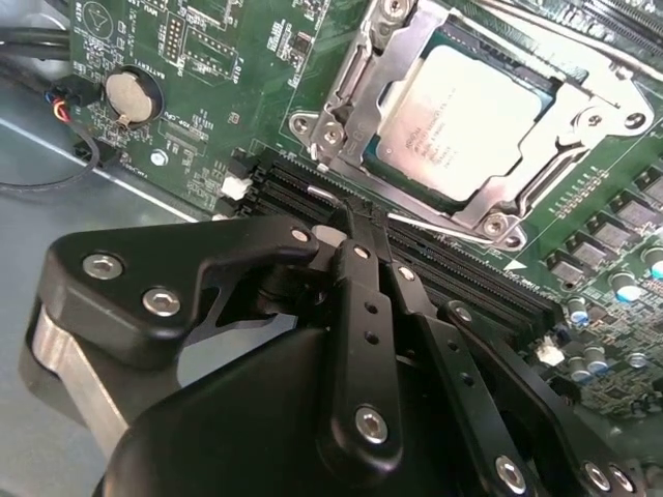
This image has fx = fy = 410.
How much distance separates the camera from pixel (217, 150)?
[a] 6.8 inches
[b] 12.5 inches
a
Estimate the camera's range to pixel (358, 42).
[a] 5.0 inches
[b] 10.2 inches
a
Please determine how far apart pixel (34, 149) and pixel (358, 42) are.
[a] 1.3 inches
[b] 5.9 inches
[c] 2.2 inches
[d] 3.6 inches
b
Is the camera closer to pixel (149, 236) than to pixel (34, 149)?
[a] Yes
[b] No
a
Which is closer to where the photo was taken from, pixel (126, 78) or pixel (548, 467)?
[a] pixel (126, 78)
[b] pixel (548, 467)
b
